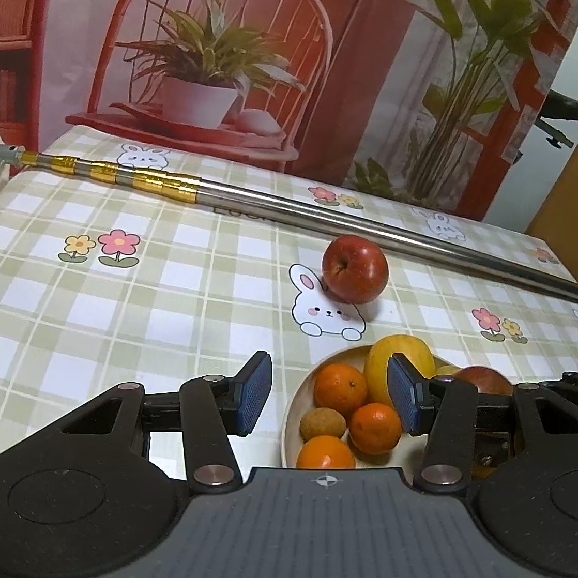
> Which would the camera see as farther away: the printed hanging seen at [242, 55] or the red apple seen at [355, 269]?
the printed hanging
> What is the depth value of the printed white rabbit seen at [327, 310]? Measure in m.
0.358 m
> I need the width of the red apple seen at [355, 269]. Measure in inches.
2.5 in
